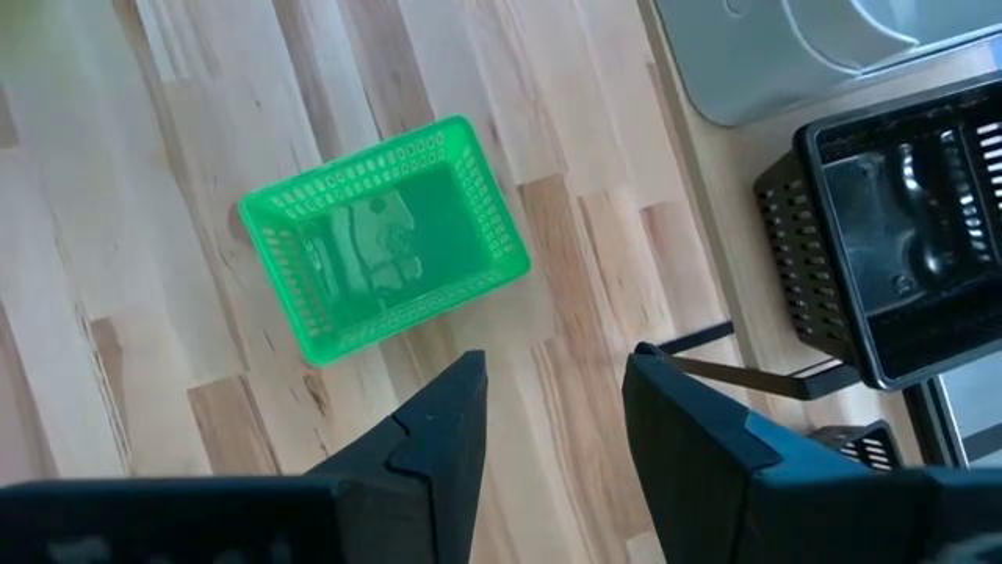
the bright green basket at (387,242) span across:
15.3 cm
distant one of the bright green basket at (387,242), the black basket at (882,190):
the bright green basket
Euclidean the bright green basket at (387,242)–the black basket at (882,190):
30.6 cm
